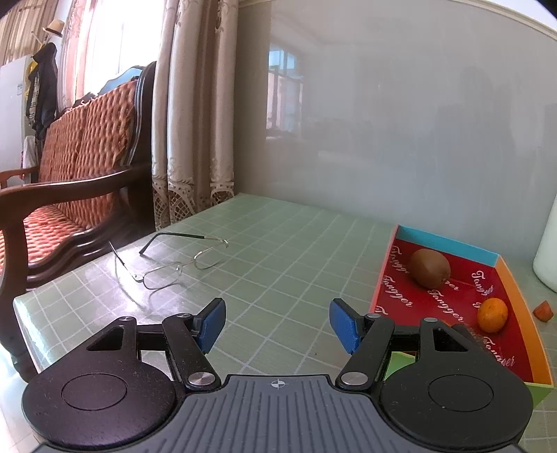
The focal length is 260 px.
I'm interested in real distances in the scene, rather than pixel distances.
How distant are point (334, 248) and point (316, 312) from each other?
5.85 inches

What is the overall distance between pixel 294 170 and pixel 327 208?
0.114 meters

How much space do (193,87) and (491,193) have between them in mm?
674

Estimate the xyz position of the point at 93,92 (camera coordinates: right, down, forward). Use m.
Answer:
(-0.859, -0.690, 0.831)

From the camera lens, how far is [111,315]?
21.3 centimetres

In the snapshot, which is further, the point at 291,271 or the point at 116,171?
the point at 116,171

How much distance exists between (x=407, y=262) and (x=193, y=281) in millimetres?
267

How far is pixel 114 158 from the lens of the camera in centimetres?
61.9

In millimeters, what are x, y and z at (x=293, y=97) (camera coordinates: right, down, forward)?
(33, -320, 516)

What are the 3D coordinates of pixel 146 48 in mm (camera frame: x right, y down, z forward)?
(-549, -801, 760)

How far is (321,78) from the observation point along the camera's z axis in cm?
47.2

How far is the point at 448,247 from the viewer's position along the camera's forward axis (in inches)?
11.69

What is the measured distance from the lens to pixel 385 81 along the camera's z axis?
413 mm

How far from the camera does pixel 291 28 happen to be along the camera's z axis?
45.0 centimetres

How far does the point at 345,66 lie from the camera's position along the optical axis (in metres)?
0.438

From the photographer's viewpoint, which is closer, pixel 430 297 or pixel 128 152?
pixel 430 297

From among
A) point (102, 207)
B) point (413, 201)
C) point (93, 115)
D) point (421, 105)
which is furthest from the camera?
point (93, 115)

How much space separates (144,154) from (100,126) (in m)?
0.297

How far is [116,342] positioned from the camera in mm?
77

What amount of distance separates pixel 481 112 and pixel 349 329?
51.3 centimetres

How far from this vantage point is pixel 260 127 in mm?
579

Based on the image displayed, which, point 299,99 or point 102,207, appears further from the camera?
point 102,207

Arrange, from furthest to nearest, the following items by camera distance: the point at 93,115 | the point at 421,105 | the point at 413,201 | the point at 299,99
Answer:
the point at 93,115, the point at 299,99, the point at 413,201, the point at 421,105
